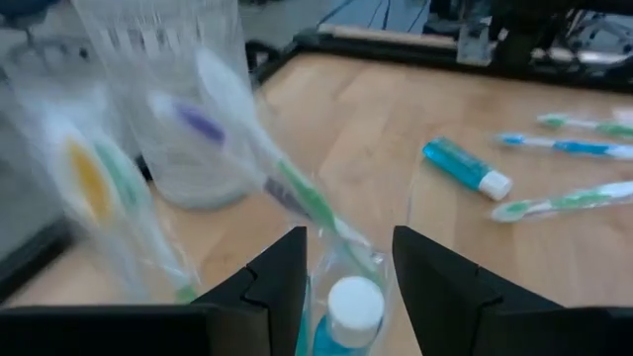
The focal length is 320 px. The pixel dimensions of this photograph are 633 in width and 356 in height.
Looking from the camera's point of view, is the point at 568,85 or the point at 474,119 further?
the point at 568,85

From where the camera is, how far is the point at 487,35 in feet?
1.893

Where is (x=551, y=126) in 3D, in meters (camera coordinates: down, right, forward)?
(-0.069, 0.293, 0.399)

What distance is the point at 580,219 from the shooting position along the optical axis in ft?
0.926

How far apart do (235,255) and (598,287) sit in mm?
274

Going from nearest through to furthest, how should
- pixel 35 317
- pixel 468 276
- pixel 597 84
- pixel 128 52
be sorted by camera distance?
1. pixel 35 317
2. pixel 468 276
3. pixel 128 52
4. pixel 597 84

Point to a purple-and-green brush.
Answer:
(283, 191)

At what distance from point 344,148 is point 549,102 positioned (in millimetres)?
315

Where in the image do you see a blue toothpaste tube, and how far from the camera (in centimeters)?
(353, 303), 12.5 centimeters

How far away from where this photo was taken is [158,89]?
0.709 ft

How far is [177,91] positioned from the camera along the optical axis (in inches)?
8.65

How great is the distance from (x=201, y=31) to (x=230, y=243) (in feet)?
0.529

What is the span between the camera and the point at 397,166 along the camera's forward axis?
13.44 inches

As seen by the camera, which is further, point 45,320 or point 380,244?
point 380,244

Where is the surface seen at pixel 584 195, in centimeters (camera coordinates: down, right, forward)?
(1.3, 24.9, 29.8)

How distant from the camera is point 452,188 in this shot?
31.4 centimetres

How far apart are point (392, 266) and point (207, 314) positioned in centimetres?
22.9

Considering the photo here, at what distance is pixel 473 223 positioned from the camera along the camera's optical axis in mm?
280

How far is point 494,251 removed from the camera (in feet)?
0.845
